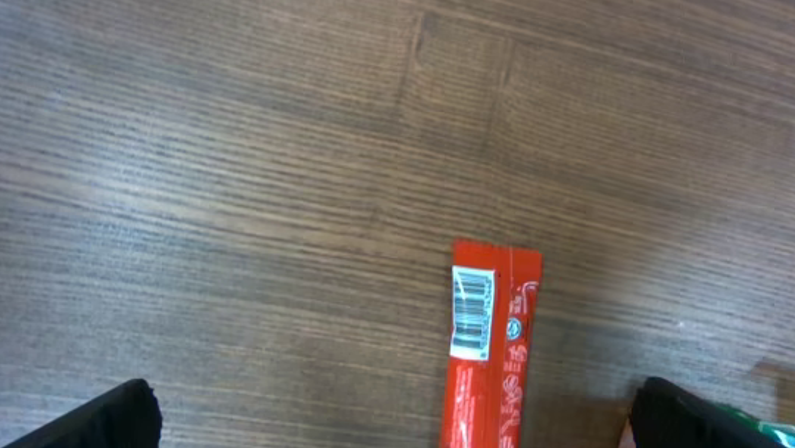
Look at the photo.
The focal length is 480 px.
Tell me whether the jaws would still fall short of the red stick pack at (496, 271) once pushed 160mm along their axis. No.
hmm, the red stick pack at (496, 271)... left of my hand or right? Right.
